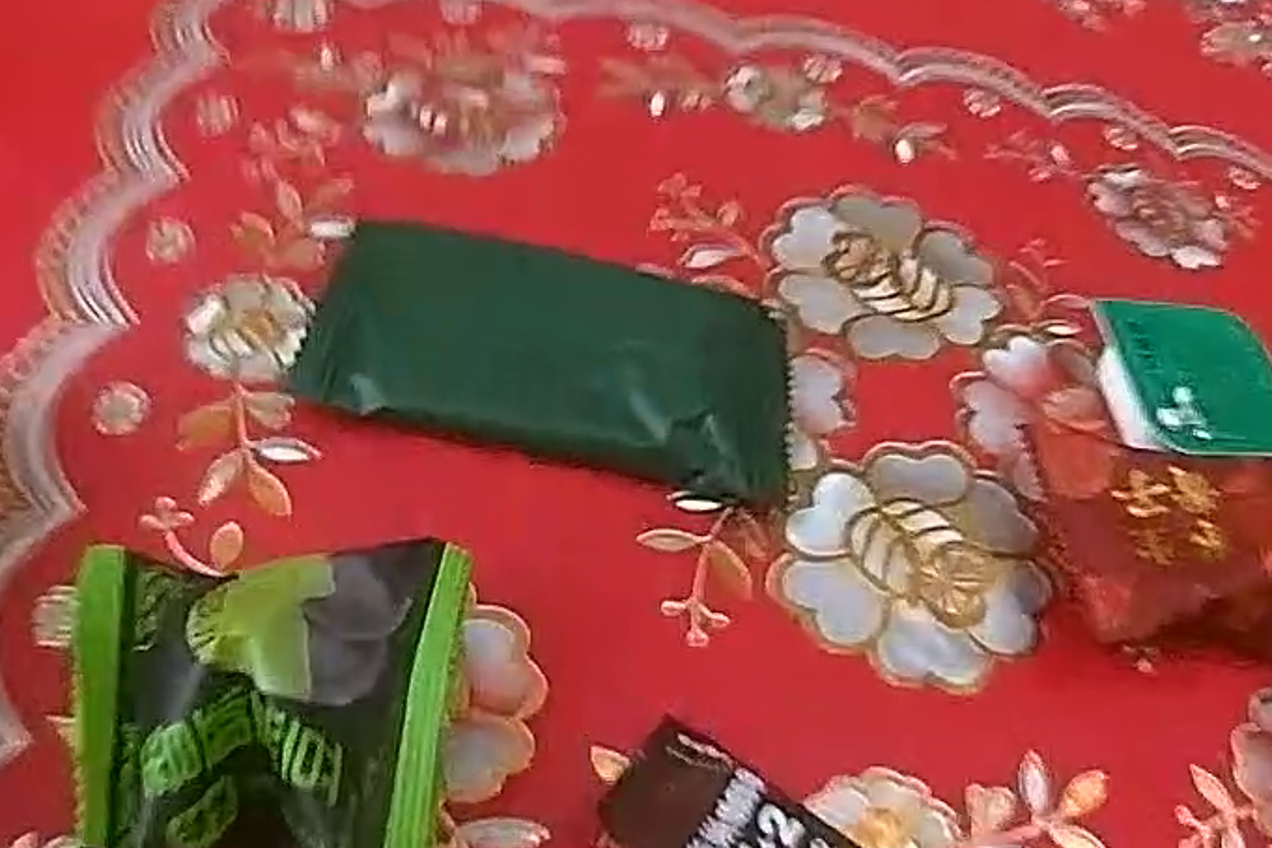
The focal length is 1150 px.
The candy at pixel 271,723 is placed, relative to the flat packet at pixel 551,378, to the left in this shot.
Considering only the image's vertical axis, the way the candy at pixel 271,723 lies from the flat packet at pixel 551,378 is down.
